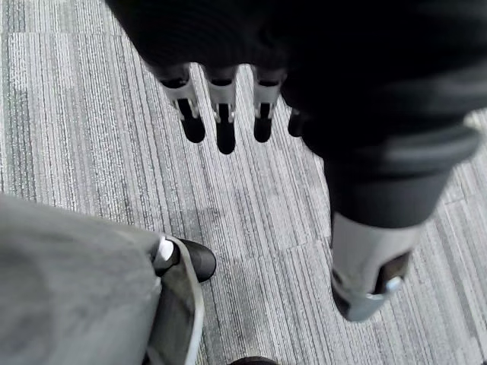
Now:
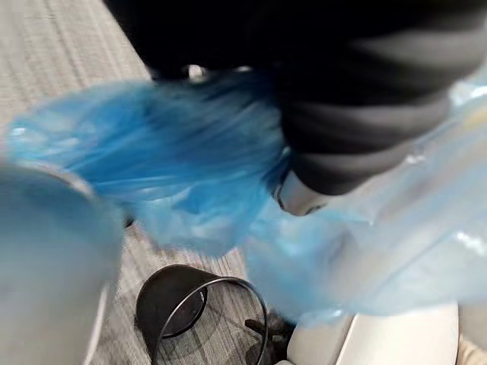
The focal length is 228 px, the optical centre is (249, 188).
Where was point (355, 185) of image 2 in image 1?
on the gripper
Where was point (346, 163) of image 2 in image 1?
moved
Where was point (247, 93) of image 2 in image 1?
moved
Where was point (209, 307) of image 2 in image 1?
out of view
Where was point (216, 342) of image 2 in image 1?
out of view
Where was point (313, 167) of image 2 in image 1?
on the gripper
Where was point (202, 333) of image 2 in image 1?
out of view
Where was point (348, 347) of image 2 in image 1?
out of view
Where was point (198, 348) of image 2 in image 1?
out of view
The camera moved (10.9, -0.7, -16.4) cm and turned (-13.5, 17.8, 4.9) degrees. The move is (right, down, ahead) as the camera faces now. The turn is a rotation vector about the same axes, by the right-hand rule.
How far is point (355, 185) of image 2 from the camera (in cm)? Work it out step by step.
In image 1: it moves with the camera, so can't triangulate
Estimated depth ≈ 7.2 cm
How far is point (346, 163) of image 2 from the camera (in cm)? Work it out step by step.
In image 1: it moved, so can't triangulate
Estimated depth ≈ 6.4 cm
